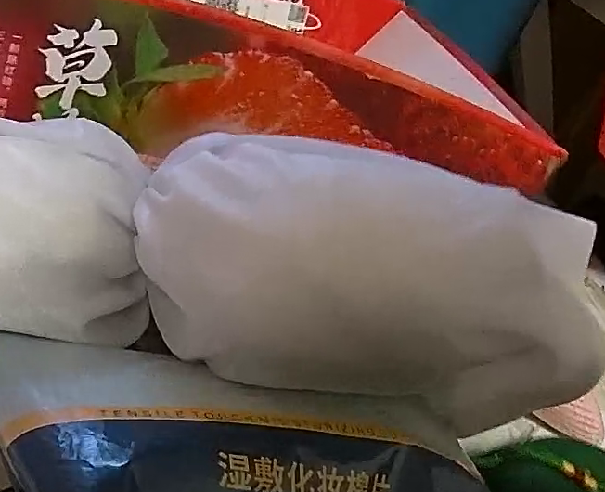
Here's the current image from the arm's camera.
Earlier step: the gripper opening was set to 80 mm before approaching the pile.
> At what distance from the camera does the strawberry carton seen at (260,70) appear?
about 27.7cm
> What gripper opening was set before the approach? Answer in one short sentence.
The gripper opening was set to 80 mm.
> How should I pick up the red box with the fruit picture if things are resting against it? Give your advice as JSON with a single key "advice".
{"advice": "Move the white bundles in front of it aside first, then grip the box by its edges without squeezing hard so it doesn't get crushed."}
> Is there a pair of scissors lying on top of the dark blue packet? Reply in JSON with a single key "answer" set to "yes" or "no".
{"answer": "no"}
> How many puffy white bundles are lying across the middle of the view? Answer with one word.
Two
